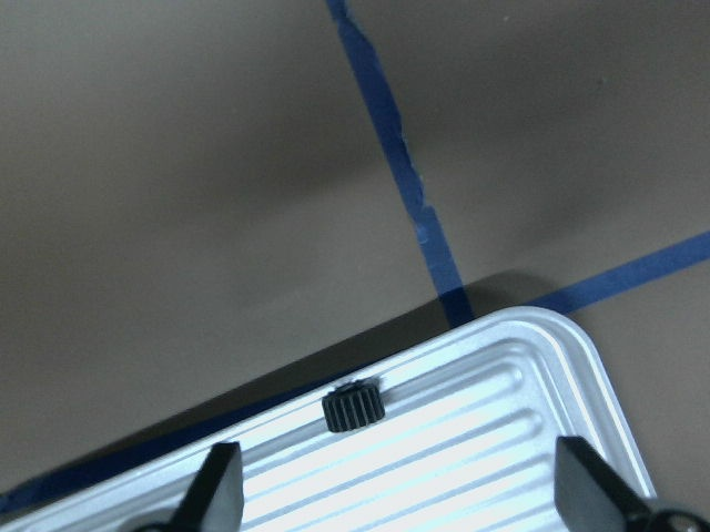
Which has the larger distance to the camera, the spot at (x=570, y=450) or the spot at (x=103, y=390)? The spot at (x=103, y=390)
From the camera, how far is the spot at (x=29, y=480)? 20.8 cm
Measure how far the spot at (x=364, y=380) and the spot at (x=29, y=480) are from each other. 14.4 cm
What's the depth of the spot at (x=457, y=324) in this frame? 19.6 cm
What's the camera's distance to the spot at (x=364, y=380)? 18.8 cm
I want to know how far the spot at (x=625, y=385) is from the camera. 19.8 cm
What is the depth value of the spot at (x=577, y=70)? 18.2 cm
